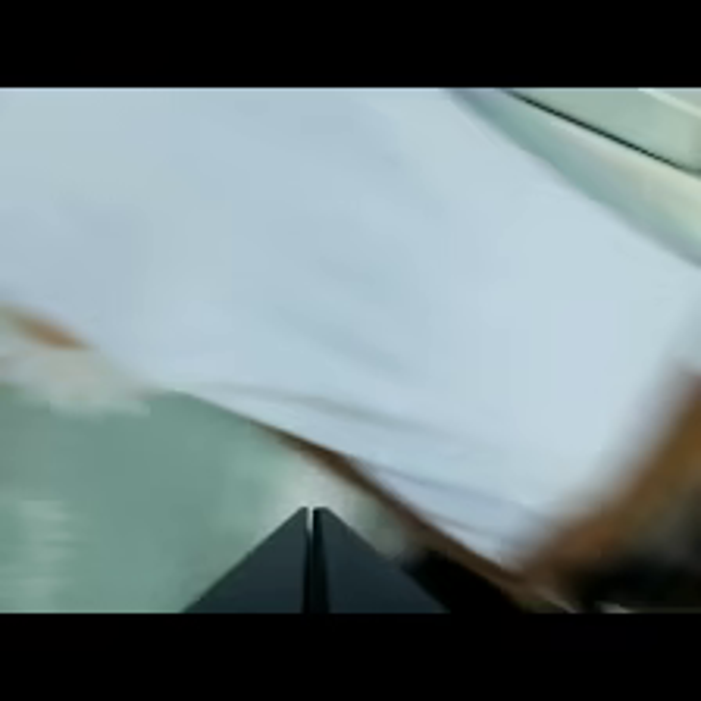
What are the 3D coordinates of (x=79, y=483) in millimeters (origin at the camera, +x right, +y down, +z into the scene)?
(-139, 58, 444)

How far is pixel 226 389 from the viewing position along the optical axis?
1.366 ft

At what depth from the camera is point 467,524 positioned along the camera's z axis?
426 mm

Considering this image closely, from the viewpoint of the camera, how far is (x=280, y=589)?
140mm

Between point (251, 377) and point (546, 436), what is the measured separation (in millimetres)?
172

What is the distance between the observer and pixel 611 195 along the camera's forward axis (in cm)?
37.1

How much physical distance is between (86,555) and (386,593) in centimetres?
36.7

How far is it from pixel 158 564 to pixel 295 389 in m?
0.151

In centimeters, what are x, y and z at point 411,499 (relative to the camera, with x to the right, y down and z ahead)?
(6.4, 6.5, 42.7)

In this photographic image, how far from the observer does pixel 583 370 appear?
1.311ft

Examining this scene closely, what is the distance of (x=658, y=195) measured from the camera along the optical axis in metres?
0.371

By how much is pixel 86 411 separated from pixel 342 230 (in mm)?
184

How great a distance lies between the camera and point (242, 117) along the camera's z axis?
363mm

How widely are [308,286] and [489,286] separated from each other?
0.323 feet

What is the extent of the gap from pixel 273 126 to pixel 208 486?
0.693ft

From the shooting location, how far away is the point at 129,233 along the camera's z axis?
385mm

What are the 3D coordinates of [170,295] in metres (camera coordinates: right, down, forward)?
(-0.074, -0.052, 0.398)

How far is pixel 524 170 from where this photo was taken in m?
0.368
